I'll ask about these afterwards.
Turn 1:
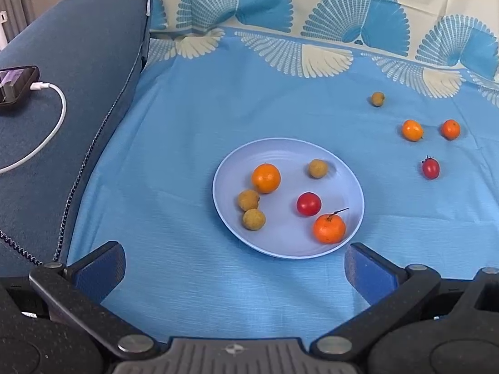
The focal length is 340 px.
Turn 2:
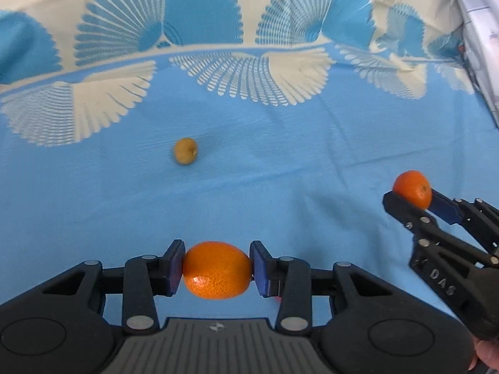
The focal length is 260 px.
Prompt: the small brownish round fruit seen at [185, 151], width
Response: 3 centimetres

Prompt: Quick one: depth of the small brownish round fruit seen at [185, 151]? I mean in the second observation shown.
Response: 28 centimetres

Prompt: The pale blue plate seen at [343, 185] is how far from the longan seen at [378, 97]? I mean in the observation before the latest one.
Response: 24 centimetres

